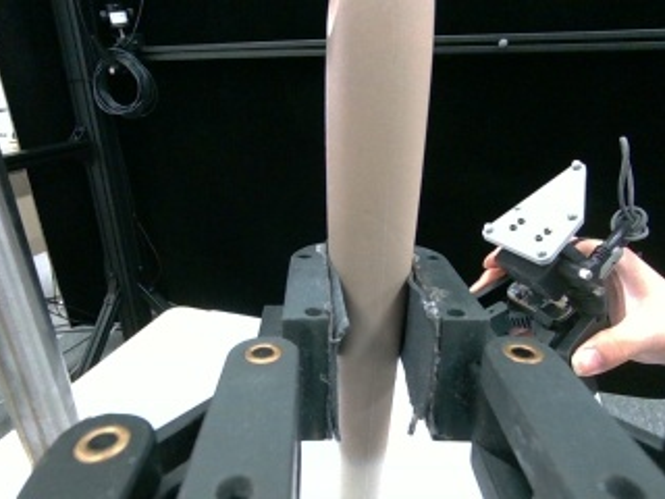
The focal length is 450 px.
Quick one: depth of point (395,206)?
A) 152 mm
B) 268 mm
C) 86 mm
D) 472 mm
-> C
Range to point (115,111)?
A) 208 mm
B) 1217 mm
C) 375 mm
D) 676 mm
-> B
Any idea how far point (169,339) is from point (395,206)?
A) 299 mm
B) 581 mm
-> B
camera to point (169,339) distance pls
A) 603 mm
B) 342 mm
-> A
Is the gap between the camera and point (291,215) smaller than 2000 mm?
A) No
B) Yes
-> B
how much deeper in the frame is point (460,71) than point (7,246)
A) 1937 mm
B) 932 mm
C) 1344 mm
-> B
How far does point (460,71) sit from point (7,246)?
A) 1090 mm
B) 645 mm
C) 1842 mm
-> A
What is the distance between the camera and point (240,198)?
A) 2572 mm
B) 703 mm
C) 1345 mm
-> C
